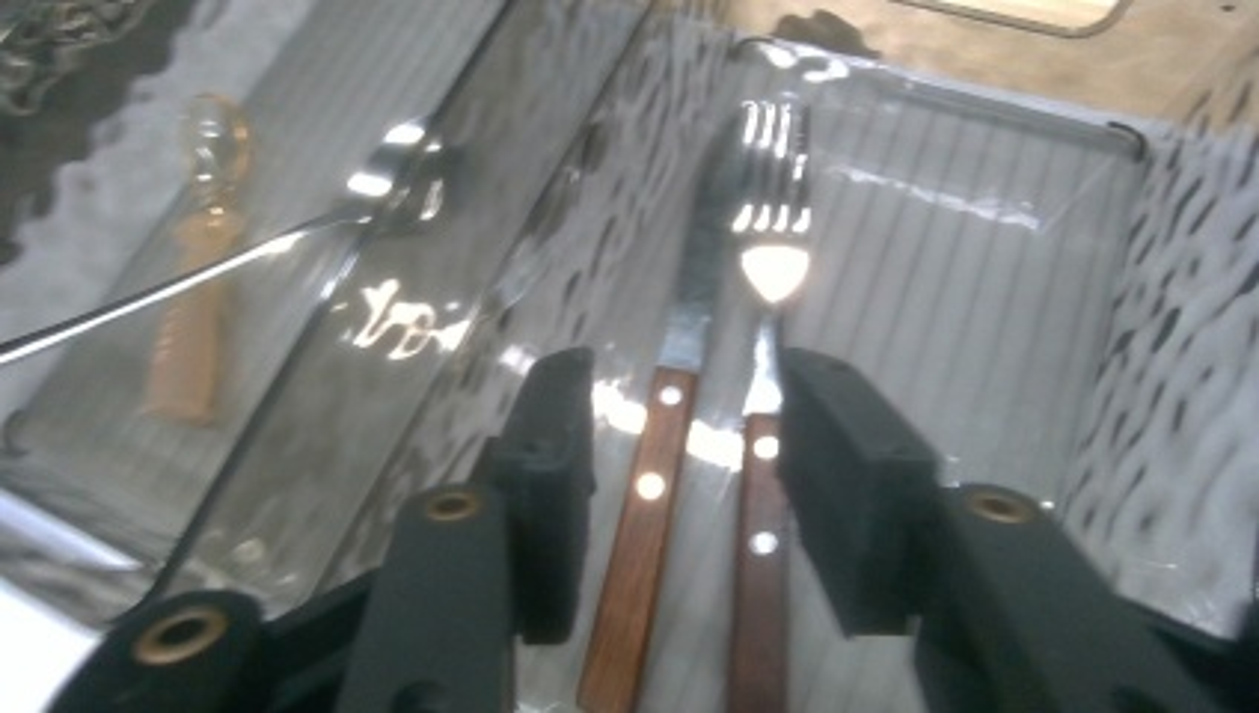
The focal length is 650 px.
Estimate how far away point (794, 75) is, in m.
0.243
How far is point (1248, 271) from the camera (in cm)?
14.1
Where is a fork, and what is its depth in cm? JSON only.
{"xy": [776, 215], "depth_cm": 22.7}
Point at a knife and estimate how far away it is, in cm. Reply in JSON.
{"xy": [636, 568], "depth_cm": 18.3}
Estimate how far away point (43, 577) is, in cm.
13.3
